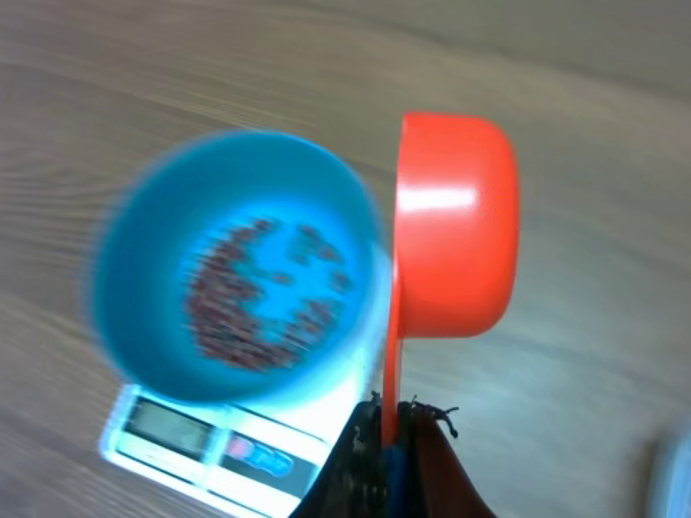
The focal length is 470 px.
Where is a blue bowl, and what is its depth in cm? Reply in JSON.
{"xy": [241, 177], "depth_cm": 31.7}
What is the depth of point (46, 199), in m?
0.410
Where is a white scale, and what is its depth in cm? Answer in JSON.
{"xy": [233, 453], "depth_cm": 30.4}
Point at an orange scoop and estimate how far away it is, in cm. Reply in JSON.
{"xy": [458, 213], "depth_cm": 10.4}
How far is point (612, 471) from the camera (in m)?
0.304
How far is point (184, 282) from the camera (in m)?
0.322
